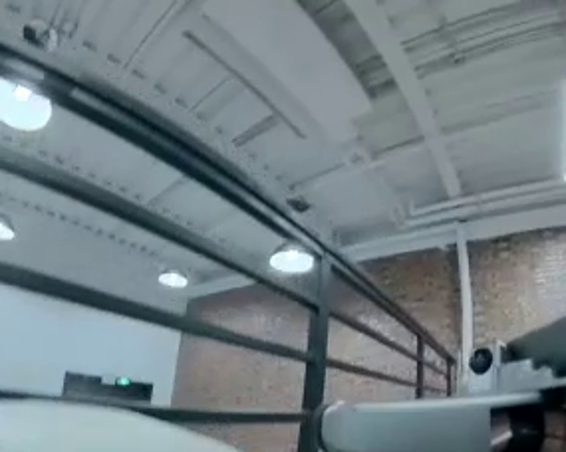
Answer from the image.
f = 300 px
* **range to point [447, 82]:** 2.82 m.
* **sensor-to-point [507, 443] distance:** 0.09 m.
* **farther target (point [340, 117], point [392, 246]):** Point [392, 246].
